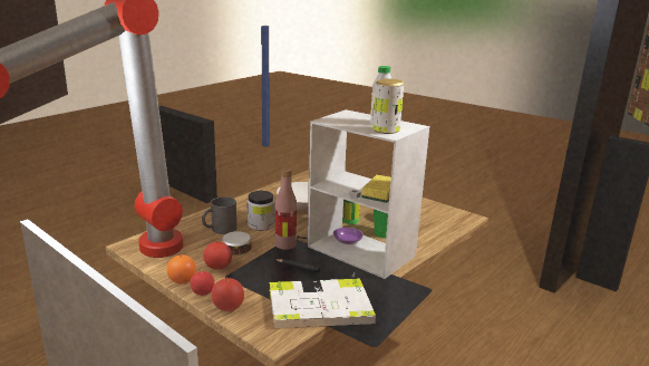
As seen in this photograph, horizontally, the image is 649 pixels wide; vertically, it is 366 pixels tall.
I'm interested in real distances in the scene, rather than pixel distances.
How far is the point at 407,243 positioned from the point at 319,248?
0.245 meters

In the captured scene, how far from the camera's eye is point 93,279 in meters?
1.103

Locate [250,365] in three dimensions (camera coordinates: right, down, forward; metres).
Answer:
(-0.278, 0.683, 2.044)

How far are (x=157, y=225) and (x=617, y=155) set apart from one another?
199.2 centimetres

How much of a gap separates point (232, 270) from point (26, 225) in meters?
0.538

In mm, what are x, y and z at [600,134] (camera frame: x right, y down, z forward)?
(1146, -203, 2467)

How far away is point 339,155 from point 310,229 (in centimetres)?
22.6

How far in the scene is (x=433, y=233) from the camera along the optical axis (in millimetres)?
1699

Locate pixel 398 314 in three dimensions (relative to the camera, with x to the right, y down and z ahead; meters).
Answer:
(0.169, 0.304, 1.307)

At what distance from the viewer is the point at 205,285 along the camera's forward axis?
1.305m

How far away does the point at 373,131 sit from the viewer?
1378 mm

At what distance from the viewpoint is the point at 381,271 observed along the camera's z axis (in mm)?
1470

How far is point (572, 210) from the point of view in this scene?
246.8 cm

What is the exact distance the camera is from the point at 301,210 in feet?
5.792

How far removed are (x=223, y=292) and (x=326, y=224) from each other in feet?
1.538

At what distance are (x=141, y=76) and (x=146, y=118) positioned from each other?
0.109 metres

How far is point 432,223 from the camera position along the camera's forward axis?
1763 millimetres

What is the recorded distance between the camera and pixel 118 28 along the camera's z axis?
4.078 ft
